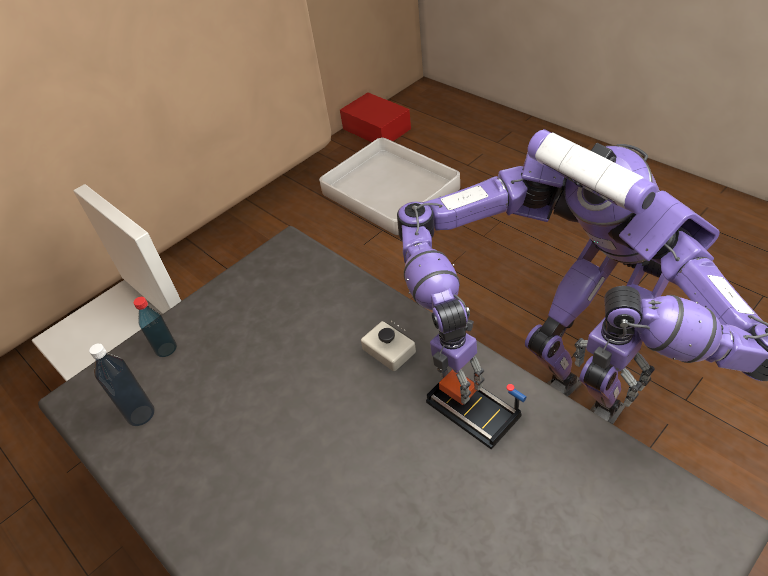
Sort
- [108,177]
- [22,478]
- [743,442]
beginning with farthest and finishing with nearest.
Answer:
[108,177] → [22,478] → [743,442]

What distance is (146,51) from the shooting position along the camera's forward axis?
2.714 metres

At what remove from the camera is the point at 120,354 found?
1.994m

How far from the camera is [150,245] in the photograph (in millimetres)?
2138

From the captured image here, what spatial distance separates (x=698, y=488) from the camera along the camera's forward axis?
151.1 cm

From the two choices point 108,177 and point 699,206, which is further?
point 699,206

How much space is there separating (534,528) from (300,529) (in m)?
0.548

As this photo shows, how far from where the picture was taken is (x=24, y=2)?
2309 mm

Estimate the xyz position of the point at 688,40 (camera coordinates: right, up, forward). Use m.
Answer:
(1.426, 1.159, 3.035)

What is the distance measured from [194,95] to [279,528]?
2.127 metres

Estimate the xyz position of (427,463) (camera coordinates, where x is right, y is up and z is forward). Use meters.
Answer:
(0.109, -0.441, 1.629)

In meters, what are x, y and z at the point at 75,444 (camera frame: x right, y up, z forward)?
(-0.849, -0.431, 1.784)

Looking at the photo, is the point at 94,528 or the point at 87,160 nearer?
the point at 94,528

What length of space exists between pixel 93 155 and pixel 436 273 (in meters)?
1.893

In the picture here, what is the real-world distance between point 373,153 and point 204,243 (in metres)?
1.117

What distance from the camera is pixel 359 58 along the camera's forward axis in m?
3.934

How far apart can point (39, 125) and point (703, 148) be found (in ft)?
10.080

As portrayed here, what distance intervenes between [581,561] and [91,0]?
8.275ft

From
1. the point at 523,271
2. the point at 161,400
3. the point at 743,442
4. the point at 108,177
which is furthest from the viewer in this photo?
the point at 523,271

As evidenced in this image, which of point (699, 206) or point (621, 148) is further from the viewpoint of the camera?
point (699, 206)

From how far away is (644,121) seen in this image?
11.311 ft

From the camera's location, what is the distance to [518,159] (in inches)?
145.30

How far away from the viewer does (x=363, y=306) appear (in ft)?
6.639
